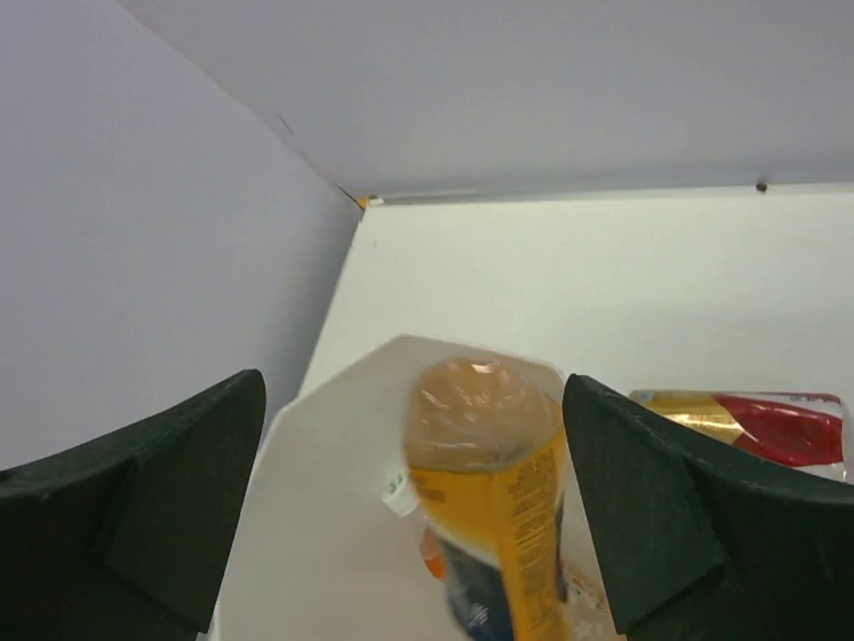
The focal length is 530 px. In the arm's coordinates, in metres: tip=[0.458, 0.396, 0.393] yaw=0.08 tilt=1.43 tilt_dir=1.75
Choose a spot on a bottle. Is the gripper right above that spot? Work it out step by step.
Bottle: at (511, 593)
Going straight down, the gripper lands at: (516, 448)
Error right in the image ≈ -0.027 m
Error up in the image ≈ -0.047 m
Image right, in the arm's axes = (cos(yaw), sin(yaw)) = (cos(0.08), sin(0.08)) = (0.997, 0.080)
Image up, in the arm's axes = (-sin(yaw), cos(yaw)) = (-0.080, 0.997)
Move = error right * image right + error up * image up = -0.027 * (0.997, 0.080) + (-0.047) * (-0.080, 0.997) = (-0.023, -0.049) m
New position = tip + move = (0.458, 0.396) + (-0.023, -0.049) = (0.435, 0.347) m
Distance to move = sqrt((-0.023)^2 + (-0.049)^2) = 0.054 m
Lined up (within 0.02 m)? 0.054 >= 0.02, so no
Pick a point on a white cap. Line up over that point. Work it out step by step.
White cap: at (402, 500)
Going straight down, the gripper lands at: (516, 448)
Error right in the image ≈ -0.126 m
Error up in the image ≈ 0.013 m (as if seen from straight overhead; perspective puts the point's pixel below the landing spot)
Image right, in the arm's axes = (cos(yaw), sin(yaw)) = (cos(0.08), sin(0.08)) = (0.997, 0.080)
Image up, in the arm's axes = (-sin(yaw), cos(yaw)) = (-0.080, 0.997)
Move = error right * image right + error up * image up = -0.126 * (0.997, 0.080) + 0.013 * (-0.080, 0.997) = (-0.127, 0.003) m
New position = tip + move = (0.458, 0.396) + (-0.127, 0.003) = (0.331, 0.399) m
Distance to move = sqrt((-0.127)^2 + 0.003^2) = 0.127 m
Lined up before the move (within 0.02 m)? 0.127 >= 0.02, so no
